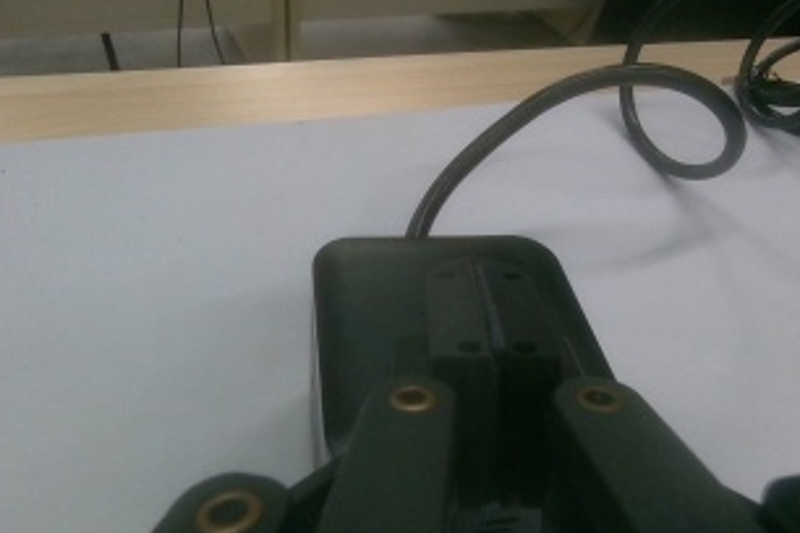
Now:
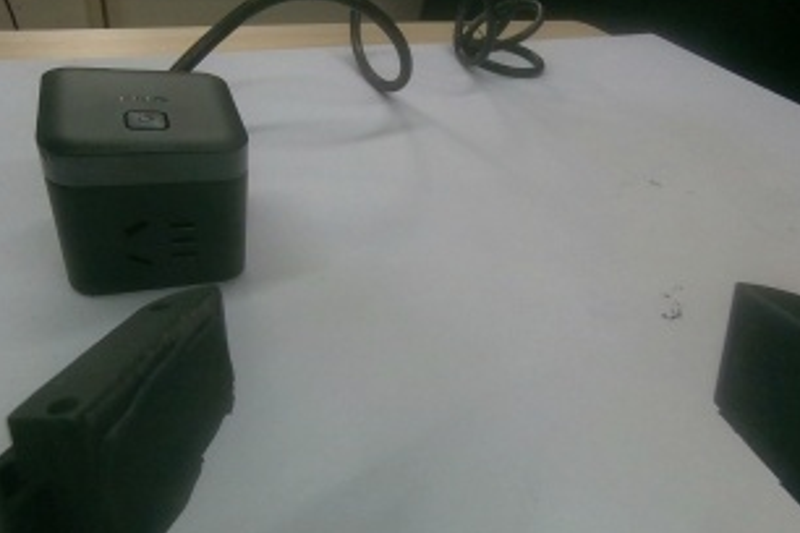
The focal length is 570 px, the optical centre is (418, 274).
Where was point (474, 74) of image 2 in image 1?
[769, 138]
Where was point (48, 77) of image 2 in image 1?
[322, 257]
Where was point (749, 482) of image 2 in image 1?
out of view
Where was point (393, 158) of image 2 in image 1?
[700, 291]
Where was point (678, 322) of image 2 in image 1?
out of view
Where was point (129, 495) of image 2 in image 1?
on the gripper
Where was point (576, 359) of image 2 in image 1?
out of view
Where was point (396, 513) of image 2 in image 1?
out of view
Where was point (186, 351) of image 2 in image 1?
on the gripper
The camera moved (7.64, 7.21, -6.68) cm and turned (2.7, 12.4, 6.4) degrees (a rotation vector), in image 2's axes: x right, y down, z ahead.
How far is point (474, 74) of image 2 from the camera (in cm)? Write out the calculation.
Match in image 1: (769, 138)
Lens distortion: small
With the camera's turn undone = (769, 138) rotated by (-2.7, -12.4, -6.4) degrees = (601, 150)
Shift in x = 601 − 474 = 127 px
Pixels from centre = 601 − 418 = 183 px
Depth = (focal length × move right − pixels from centre × move ahead) ÷ shift = (570 × 7.64 − 183 × (-6.68)) ÷ 127 = (4354.8 − (-1222.44)) ÷ 127 = 5577.24 ÷ 127 = 43.9 cm
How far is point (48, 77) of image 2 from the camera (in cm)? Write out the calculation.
Match in image 1: (322, 257)
Lens distortion: small
With the camera's turn undone = (322, 257) rotated by (-2.7, -12.4, -6.4) degrees = (189, 302)
Shift in y = 302 − 77 = 225 px
Pixels from centre = 302 − 274 = 28 px
Depth = (focal length × move down − pixels from centre × move ahead) ÷ shift = (570 × 7.21 − 28 × (-6.68)) ÷ 225 = (4109.7 − (-187.04)) ÷ 225 = 4296.74 ÷ 225 = 19.1 cm
